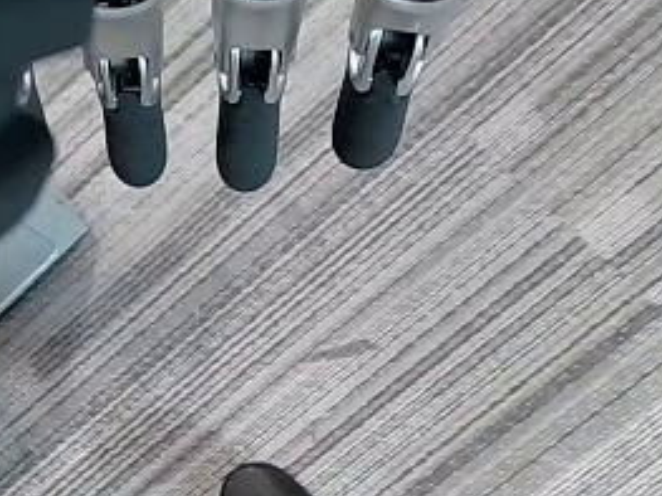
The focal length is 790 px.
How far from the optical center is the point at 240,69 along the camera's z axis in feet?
0.549

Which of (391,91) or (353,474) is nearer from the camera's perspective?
(391,91)

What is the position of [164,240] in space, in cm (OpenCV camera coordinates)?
(-14.0, -0.8, 66.7)

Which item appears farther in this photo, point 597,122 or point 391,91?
point 597,122

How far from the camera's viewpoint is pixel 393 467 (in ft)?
1.968

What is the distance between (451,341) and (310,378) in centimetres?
10.8

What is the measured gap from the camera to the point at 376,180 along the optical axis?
2.182 ft

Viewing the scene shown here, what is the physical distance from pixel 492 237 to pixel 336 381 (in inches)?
6.22

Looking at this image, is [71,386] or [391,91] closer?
[391,91]

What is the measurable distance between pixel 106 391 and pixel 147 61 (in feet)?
1.680

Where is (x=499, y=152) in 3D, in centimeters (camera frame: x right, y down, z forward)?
(12.3, -7.0, 66.0)

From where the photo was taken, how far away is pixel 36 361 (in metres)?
0.648

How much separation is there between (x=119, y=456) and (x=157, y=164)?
48.0cm

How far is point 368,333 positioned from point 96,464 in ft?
0.800

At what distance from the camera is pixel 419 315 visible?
62.9cm

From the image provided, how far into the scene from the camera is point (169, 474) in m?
0.606

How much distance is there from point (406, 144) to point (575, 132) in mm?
120

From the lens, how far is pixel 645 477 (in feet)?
1.942

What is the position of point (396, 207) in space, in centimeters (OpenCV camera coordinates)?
(4.8, -3.0, 65.5)

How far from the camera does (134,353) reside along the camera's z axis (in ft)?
2.101

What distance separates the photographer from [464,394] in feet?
2.004
